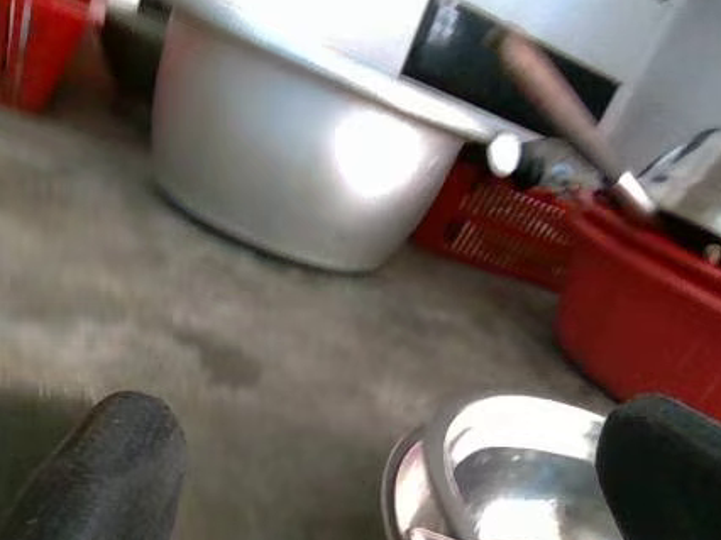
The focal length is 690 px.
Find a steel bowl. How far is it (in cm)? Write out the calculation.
Position in the image: (313, 156)
Opposite edges: (252, 245), (337, 53)
Apparent size = sqrt((337 - 252)^2 + (245 - 53)^2) = 210 px
True size ≈ 12.5 cm
Depth = focal length * true size / apparent size = 690 * 12.5 / 210 = 41.1 cm
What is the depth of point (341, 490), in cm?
24.8
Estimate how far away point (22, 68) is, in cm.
48.2
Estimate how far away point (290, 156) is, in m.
0.392
